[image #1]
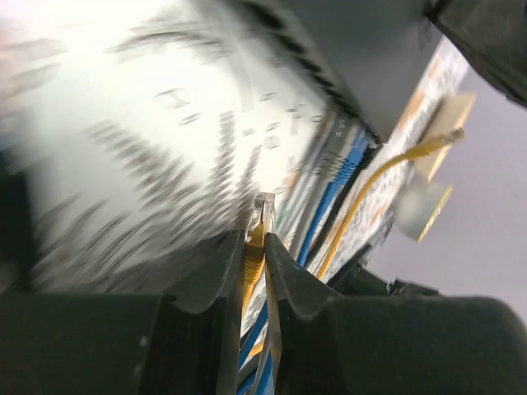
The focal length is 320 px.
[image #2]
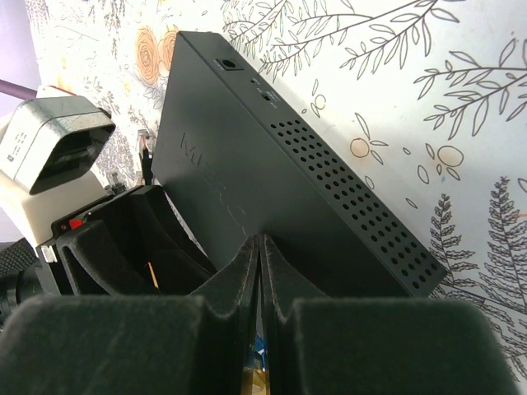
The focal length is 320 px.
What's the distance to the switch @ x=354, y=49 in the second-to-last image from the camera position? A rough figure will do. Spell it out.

Ten centimetres

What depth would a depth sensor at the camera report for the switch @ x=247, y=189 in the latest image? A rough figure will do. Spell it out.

Fifteen centimetres

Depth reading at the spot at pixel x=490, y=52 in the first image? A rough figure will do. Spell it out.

Fourteen centimetres

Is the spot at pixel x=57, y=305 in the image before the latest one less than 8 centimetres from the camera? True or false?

True

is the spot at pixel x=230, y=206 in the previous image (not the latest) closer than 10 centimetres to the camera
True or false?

False

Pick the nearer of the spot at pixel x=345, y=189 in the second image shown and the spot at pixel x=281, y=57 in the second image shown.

The spot at pixel x=345, y=189 in the second image shown

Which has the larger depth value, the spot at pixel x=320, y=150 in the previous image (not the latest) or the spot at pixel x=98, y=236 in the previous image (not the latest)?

The spot at pixel x=320, y=150 in the previous image (not the latest)

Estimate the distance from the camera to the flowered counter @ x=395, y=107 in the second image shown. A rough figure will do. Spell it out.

Eleven centimetres

